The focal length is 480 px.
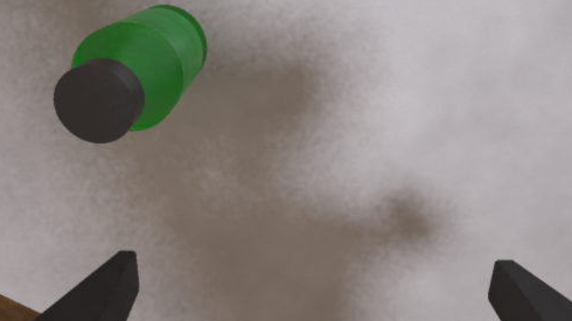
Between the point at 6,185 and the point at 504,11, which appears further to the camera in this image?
the point at 6,185

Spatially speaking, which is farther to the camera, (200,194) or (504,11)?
(200,194)

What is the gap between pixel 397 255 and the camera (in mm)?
332

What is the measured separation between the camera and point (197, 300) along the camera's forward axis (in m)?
0.35

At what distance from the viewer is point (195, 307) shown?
354 millimetres

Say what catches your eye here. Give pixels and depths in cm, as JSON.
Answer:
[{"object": "bottle", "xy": [130, 74], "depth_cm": 17.6}]

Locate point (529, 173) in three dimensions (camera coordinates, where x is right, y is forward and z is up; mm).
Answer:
(152, 305, -8)

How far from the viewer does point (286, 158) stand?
0.30 meters

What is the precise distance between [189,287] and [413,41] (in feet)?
0.74

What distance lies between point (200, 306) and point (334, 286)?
0.327 ft

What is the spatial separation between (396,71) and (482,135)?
69mm

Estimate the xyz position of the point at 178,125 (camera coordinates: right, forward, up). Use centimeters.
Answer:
(-6.7, 29.4, 2.2)

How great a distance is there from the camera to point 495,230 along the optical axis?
323 millimetres

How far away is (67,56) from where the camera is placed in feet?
0.91

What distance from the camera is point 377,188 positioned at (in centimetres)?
31.1

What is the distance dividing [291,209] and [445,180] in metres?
0.10

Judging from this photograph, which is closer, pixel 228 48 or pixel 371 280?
pixel 228 48

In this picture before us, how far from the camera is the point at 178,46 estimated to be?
21.4 cm
